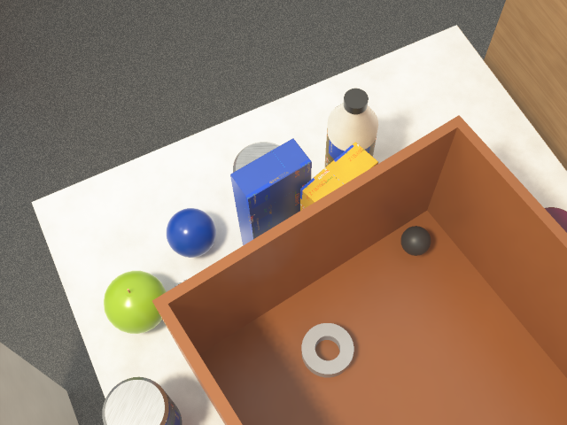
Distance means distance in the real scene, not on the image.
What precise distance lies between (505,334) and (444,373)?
3.83 inches

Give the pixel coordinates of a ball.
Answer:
(415, 241)

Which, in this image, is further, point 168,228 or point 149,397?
point 168,228

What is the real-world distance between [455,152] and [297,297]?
0.927 feet

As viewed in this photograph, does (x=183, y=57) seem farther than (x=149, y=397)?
Yes

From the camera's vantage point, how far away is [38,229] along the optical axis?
1997mm

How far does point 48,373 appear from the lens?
182.6 cm

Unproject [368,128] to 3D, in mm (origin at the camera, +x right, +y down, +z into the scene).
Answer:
(108, -105, 919)

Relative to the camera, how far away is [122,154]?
2094mm

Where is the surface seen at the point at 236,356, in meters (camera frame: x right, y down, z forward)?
(-0.061, 0.185, 0.936)

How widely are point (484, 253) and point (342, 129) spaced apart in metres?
0.242

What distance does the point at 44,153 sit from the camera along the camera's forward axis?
2100mm

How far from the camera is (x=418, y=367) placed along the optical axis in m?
0.925

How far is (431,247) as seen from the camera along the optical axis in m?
0.996

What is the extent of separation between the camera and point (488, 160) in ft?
2.640

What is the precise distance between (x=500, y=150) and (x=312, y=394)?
1.478ft

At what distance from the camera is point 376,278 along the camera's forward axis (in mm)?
978

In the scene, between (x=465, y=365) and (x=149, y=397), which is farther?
(x=465, y=365)
